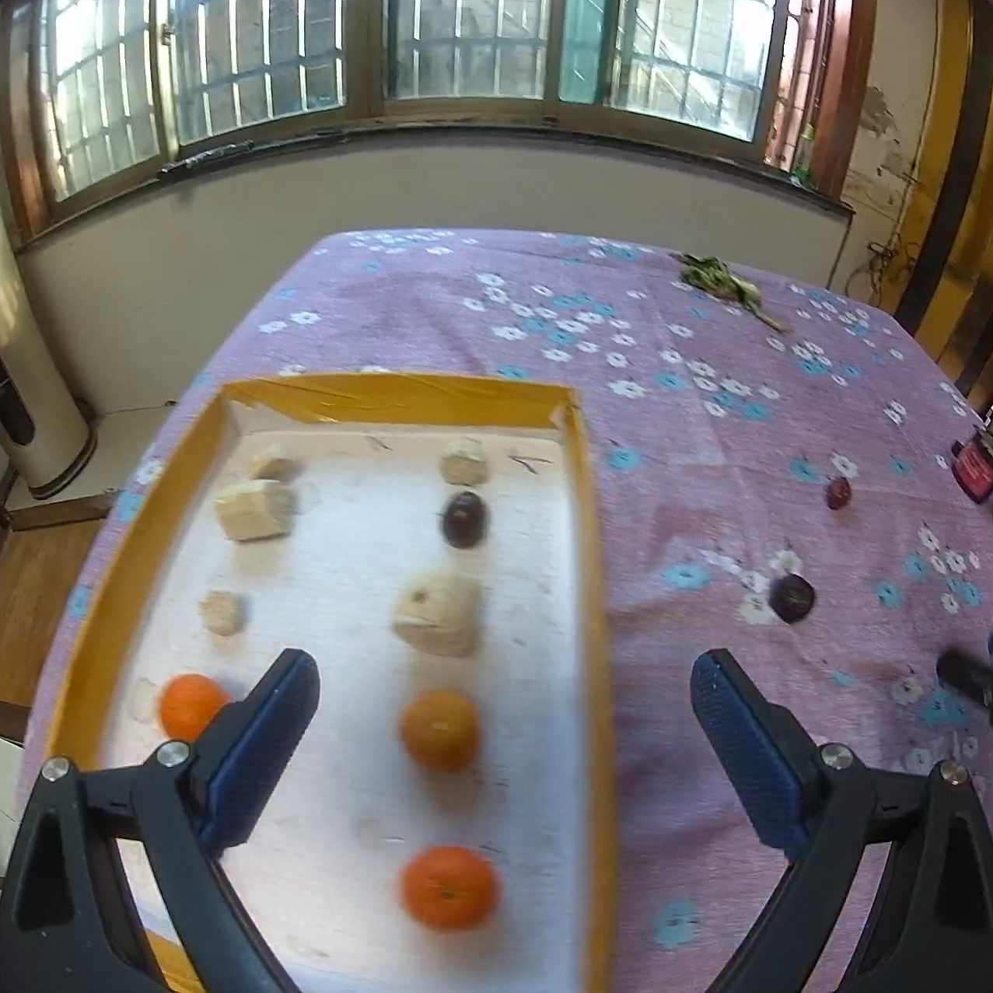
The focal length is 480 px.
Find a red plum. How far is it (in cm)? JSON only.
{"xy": [837, 492], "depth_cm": 26.6}
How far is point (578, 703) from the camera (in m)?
0.19
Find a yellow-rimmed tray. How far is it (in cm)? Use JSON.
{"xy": [592, 527], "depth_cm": 20.4}
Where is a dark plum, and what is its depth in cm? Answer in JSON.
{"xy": [466, 519], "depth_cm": 23.1}
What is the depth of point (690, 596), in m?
0.22
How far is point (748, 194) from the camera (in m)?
0.94
